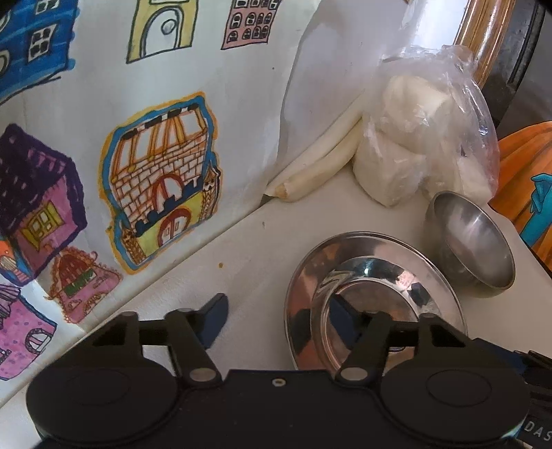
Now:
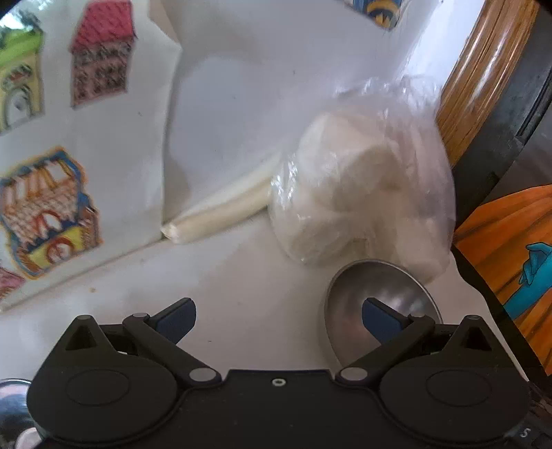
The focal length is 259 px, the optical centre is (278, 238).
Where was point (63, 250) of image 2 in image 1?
[178, 226]
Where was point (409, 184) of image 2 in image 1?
[467, 127]
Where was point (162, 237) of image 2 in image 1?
[268, 199]
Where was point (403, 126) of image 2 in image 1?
[459, 84]
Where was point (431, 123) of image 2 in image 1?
[473, 82]
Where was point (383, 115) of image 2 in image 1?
[442, 76]
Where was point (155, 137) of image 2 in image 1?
[279, 93]
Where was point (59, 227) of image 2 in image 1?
[179, 195]
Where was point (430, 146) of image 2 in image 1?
[477, 98]
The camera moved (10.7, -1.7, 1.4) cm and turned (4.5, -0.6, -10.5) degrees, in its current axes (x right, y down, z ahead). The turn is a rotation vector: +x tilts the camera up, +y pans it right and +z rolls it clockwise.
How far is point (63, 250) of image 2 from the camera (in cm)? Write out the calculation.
In image 1: (178, 226)
Lens distortion: too large to triangulate
Estimated depth ≈ 15.3 cm
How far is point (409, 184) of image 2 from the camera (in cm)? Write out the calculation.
In image 1: (467, 127)
Lens distortion: too large to triangulate
Estimated depth ≈ 18.4 cm
